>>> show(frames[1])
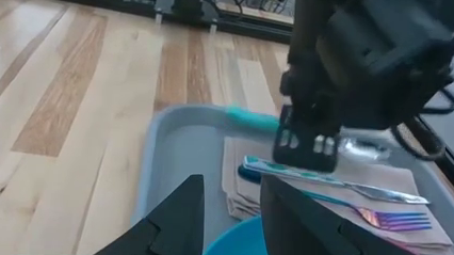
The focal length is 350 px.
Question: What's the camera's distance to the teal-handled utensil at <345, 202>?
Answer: The teal-handled utensil at <345, 202> sits about 15.5 inches away.

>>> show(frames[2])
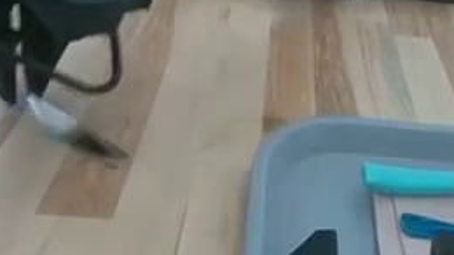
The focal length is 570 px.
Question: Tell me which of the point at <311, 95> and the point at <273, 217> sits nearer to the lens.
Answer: The point at <273, 217>.

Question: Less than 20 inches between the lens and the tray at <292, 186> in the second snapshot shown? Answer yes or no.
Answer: yes

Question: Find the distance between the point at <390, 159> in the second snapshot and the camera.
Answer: 16.3 inches from the camera.

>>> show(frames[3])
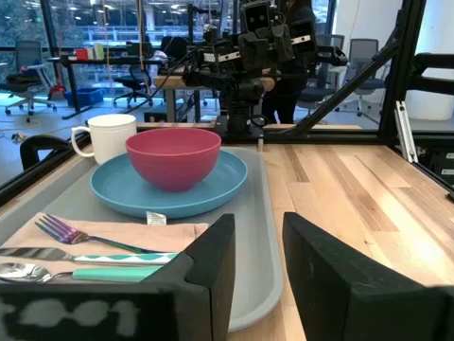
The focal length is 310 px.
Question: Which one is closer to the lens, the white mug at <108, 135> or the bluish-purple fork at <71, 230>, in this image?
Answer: The bluish-purple fork is the nearer one.

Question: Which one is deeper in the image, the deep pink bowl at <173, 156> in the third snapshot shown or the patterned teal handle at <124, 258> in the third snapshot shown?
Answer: The more distant is the deep pink bowl.

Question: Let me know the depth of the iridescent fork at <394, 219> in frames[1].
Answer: It's 15.5 inches away.

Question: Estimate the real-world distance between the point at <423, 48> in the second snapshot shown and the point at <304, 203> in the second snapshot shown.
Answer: Approximately 11.1 inches.

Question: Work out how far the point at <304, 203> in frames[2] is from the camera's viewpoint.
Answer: 14.8 inches or so.

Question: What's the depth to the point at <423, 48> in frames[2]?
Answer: Its depth is about 22.6 inches.

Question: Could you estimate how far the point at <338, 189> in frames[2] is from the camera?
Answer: 15.3 inches.

